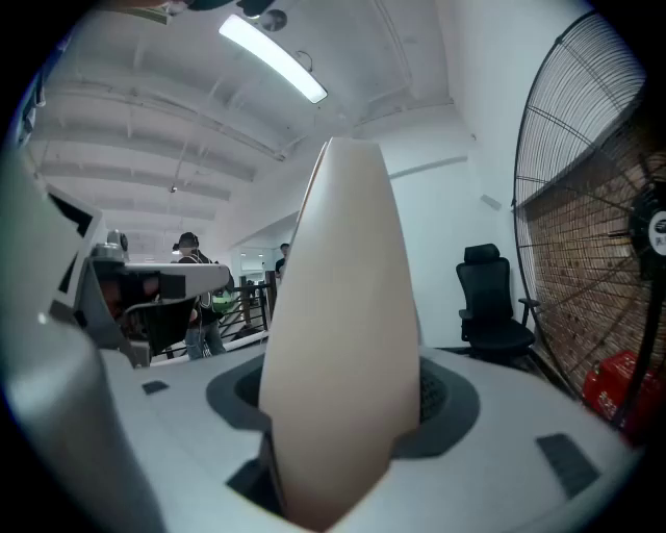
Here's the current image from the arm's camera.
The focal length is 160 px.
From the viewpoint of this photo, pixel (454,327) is 1.40 m away.
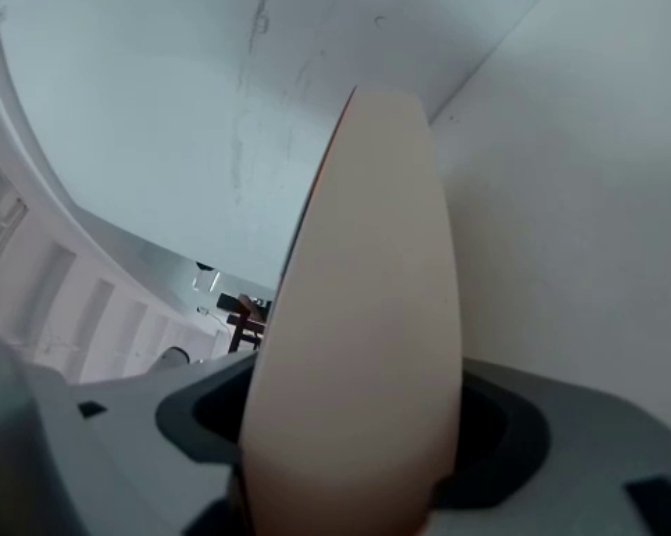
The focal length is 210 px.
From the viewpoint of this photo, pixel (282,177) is 0.41 m away.
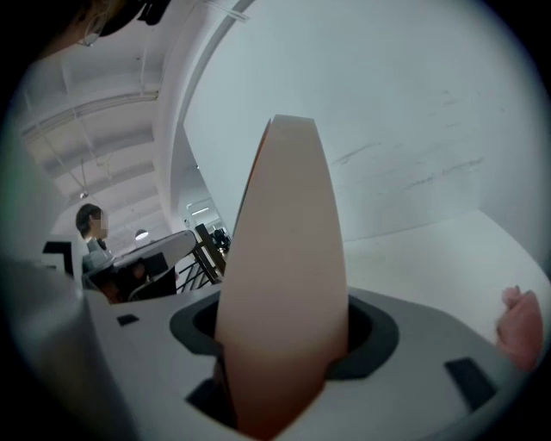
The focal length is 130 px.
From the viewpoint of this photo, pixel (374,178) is 0.34 m away.
